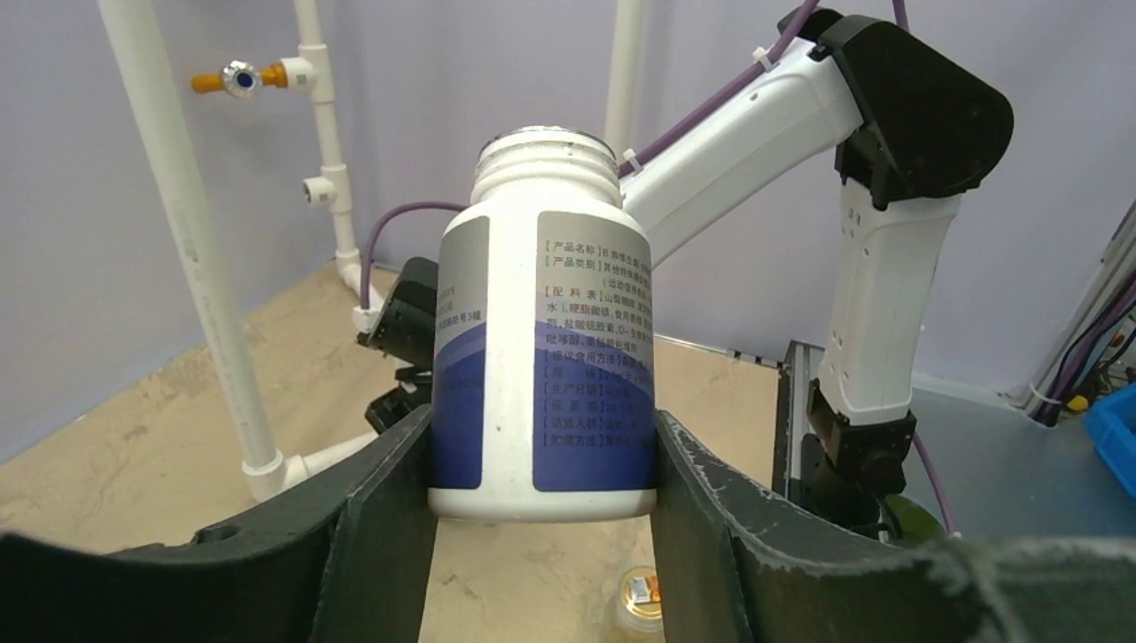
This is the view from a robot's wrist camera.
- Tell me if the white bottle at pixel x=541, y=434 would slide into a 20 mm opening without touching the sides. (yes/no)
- no
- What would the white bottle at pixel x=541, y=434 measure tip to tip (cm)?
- about 8.5 cm
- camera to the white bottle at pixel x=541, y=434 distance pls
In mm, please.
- about 108 mm
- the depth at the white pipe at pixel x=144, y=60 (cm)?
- about 33.1 cm
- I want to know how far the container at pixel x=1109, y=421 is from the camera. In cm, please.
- about 62.6 cm
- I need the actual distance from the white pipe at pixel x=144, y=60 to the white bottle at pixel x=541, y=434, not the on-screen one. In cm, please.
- about 37.3 cm
